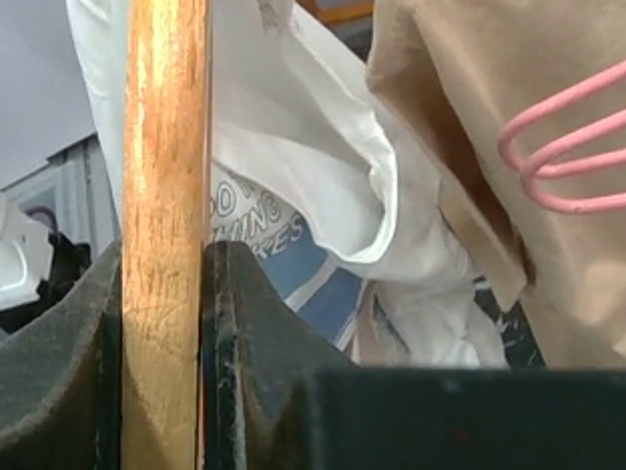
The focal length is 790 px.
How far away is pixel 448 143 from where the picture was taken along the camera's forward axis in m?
0.362

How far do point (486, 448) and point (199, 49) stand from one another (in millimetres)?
83

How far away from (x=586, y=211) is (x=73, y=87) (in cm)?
63.4

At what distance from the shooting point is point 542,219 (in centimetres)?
39.2

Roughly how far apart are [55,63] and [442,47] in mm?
634

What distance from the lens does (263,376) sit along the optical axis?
8.2 cm

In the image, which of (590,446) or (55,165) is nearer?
(590,446)

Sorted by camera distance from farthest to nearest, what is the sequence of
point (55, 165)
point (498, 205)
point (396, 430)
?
point (55, 165)
point (498, 205)
point (396, 430)

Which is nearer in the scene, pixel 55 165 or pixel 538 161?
pixel 538 161

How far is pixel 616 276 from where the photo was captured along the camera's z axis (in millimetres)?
432

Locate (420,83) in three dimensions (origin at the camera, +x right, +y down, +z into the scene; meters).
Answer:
(0.043, -0.062, 0.326)

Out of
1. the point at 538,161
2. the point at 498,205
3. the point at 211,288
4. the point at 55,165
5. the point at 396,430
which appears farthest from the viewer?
the point at 55,165

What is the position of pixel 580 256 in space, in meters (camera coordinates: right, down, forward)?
(0.135, 0.010, 0.421)

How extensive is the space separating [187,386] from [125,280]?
16 mm

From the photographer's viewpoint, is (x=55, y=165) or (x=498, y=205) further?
(x=55, y=165)

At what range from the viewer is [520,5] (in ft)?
1.000

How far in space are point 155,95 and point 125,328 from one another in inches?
1.22

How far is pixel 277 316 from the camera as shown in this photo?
0.102 meters

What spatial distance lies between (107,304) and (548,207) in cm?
31.3

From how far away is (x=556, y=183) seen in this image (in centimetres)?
38.1

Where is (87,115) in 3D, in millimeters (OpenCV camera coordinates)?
(-264, -139, 894)

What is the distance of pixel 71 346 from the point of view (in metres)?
0.089

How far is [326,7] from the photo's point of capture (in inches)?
32.54
